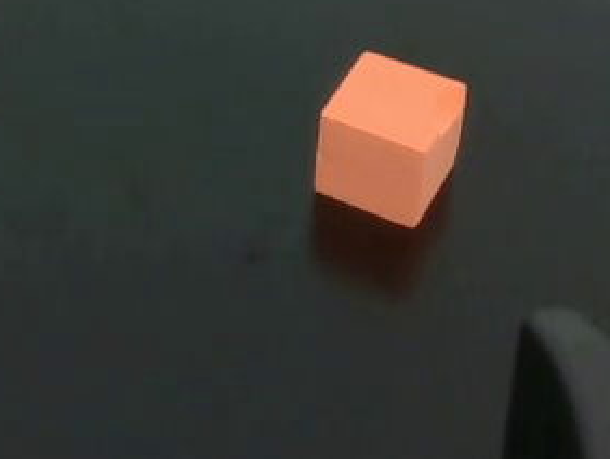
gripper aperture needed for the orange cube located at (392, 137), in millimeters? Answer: 48 millimeters, roughly.
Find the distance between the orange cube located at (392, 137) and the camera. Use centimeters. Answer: 41.8 centimeters, roughly.
